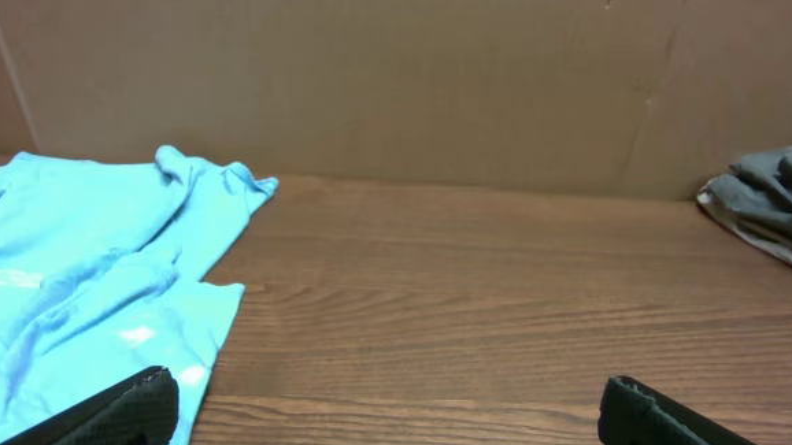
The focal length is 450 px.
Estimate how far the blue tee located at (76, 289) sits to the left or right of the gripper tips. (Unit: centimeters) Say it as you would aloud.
twenty-four centimetres to the left
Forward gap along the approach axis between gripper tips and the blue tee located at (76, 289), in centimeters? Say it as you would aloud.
twenty-one centimetres
